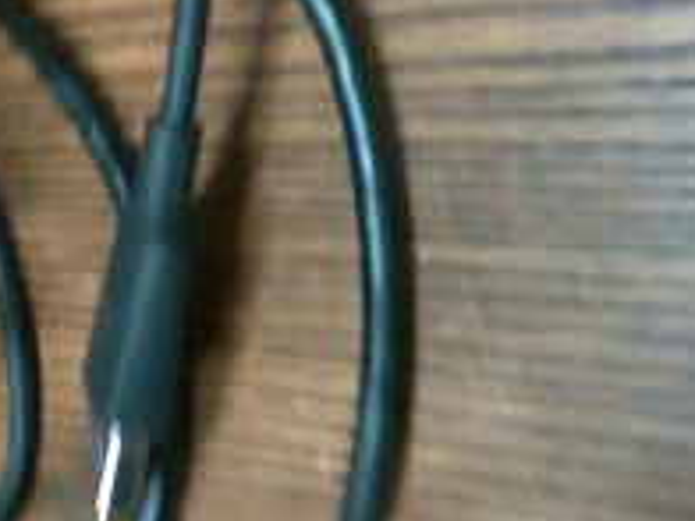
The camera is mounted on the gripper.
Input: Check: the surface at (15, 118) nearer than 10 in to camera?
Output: Yes.
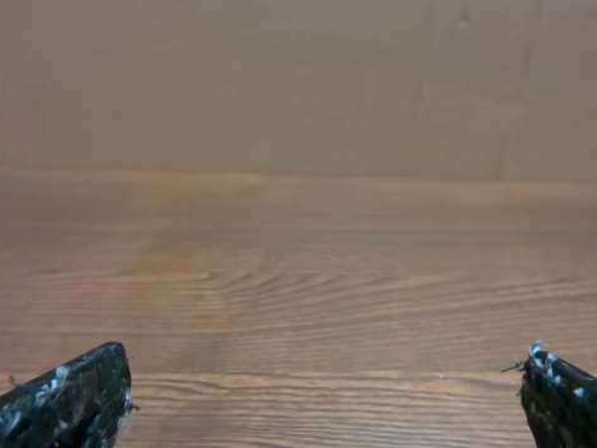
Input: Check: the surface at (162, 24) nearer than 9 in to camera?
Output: No.
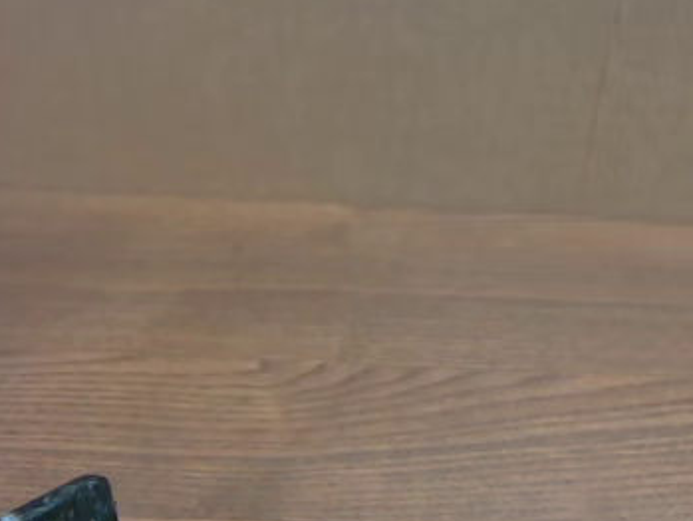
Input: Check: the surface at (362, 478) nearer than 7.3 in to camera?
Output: No.
